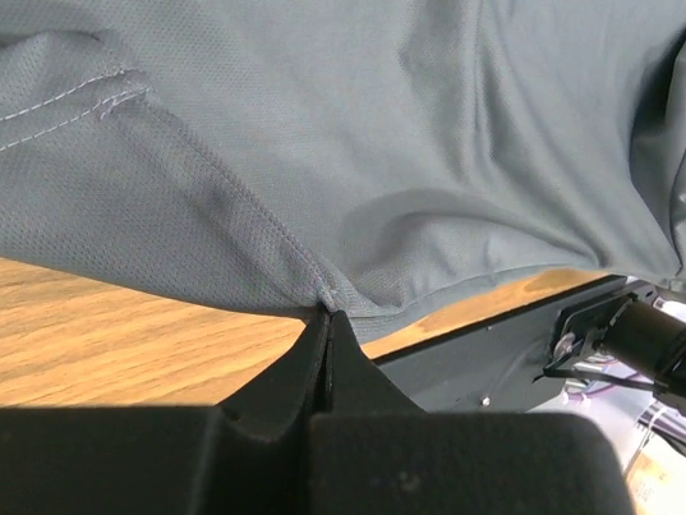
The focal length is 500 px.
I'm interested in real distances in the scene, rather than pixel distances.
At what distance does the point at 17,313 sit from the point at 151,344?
0.054 m

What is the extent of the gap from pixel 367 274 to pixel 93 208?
0.120 m

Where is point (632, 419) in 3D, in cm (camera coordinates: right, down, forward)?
(43.4, 24.3, 73.5)

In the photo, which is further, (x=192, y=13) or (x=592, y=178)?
(x=592, y=178)

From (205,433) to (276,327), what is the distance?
0.222 metres

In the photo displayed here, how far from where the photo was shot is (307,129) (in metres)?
0.216

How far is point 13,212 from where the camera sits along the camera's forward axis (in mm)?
155

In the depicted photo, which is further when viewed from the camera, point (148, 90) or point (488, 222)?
point (488, 222)

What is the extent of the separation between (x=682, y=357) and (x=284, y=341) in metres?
0.371

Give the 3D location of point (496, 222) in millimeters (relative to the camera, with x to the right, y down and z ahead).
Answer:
(86, -19, 280)

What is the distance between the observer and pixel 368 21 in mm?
209

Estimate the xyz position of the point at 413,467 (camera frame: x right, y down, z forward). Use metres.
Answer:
(0.004, 0.013, 0.031)

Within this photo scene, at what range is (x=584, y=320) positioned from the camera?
451 mm

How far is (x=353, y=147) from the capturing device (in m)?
0.231

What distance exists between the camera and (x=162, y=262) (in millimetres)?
162

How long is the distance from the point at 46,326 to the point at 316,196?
0.119 m

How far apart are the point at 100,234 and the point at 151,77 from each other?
57 millimetres

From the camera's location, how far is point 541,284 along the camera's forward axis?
0.392m

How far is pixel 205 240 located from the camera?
163mm

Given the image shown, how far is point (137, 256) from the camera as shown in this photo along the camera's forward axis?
16.3 centimetres

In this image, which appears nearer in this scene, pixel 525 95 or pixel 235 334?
pixel 235 334

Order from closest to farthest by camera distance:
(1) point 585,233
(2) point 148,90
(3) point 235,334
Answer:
(2) point 148,90
(3) point 235,334
(1) point 585,233

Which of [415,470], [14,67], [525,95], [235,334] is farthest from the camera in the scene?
[525,95]
